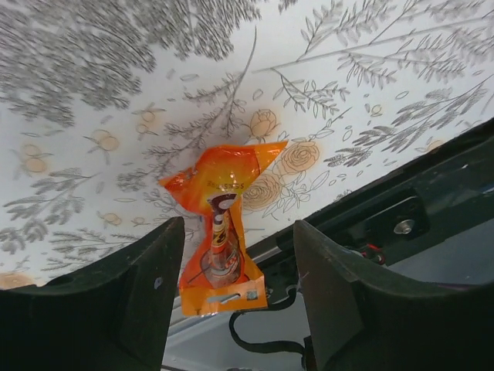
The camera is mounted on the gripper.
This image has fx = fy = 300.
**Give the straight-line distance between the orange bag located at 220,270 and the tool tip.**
approx. 3 inches

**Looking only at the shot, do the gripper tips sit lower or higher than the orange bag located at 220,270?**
higher

